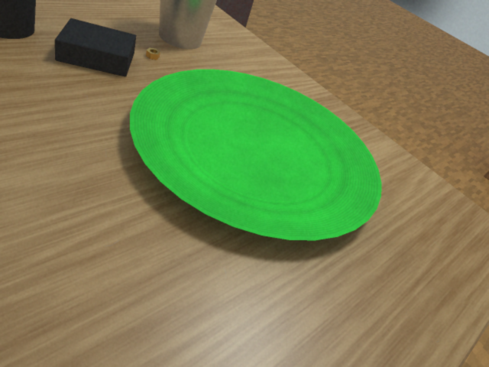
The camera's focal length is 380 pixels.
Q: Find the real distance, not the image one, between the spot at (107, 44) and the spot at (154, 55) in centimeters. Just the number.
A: 6
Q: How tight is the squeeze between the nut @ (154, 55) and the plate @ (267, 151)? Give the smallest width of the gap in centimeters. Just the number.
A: 5
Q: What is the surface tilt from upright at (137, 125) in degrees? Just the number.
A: 76
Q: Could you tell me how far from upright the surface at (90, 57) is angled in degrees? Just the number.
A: 0
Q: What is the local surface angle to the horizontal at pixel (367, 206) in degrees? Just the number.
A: 14
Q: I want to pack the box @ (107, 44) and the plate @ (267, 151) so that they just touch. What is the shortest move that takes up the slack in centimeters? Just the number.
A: 4
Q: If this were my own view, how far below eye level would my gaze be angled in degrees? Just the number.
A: 40
